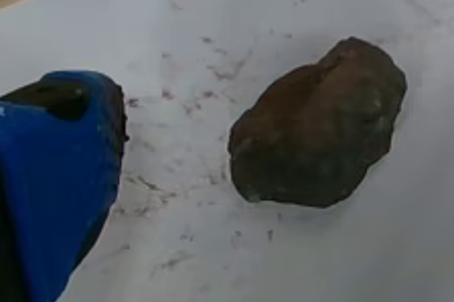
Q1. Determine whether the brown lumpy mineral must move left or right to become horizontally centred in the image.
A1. left

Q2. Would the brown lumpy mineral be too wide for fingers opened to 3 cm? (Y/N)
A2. N

